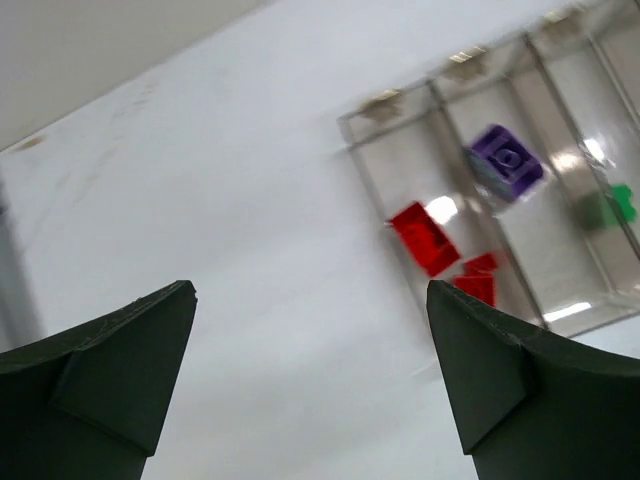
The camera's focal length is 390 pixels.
> I need the distance from the fingertips to the purple lego at column 507, row 167. Use a full sentence.
From the end effector fingertips to the purple lego at column 507, row 167 it is 24.1 cm.
> What's the approach distance from the fingertips to the small red lego at column 483, row 264? Use a full sentence.
Depth-wise, along the approach, the small red lego at column 483, row 264 lies in front of the fingers by 12.2 cm.
> Is the small red lego at column 483, row 264 on the gripper's right or left side? Use a full sentence.
To grasp the small red lego at column 483, row 264, the jaws have to slide right.
